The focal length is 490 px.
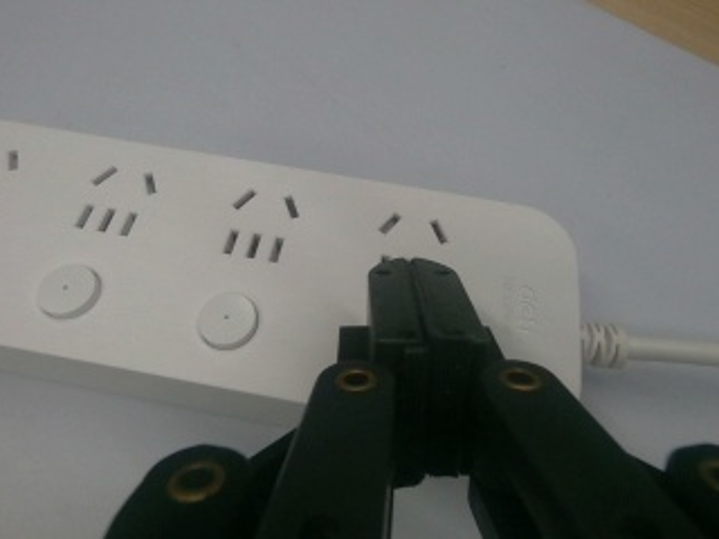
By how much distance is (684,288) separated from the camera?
0.551 ft

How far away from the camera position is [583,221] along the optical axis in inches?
7.06

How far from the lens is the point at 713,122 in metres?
0.206

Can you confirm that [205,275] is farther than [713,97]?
No

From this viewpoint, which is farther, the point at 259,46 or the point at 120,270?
the point at 259,46

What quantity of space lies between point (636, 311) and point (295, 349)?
0.117 m

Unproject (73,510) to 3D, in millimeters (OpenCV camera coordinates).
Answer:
(-76, 64, 128)

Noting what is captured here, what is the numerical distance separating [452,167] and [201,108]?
104 mm

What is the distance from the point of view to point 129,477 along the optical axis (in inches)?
5.23

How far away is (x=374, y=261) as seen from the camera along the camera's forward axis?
5.16 inches

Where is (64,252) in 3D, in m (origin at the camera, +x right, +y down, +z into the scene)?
(-0.079, -0.005, 0.129)

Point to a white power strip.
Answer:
[162,259]

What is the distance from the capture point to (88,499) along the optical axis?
5.11 inches

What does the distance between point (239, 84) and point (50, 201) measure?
0.097m

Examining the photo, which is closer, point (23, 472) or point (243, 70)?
point (23, 472)

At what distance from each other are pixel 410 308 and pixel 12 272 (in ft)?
0.354

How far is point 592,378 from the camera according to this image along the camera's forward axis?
0.496 ft

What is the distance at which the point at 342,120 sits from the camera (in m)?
0.198
